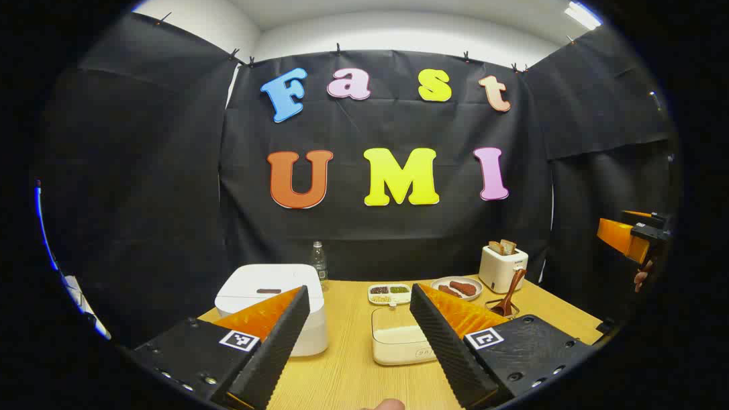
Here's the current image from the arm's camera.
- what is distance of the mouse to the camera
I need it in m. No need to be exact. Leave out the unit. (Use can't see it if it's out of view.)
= can't see it
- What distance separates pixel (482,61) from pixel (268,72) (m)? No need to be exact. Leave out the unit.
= 1.28
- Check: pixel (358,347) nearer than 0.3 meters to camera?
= nope
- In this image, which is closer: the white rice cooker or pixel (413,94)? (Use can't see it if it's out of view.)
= white rice cooker
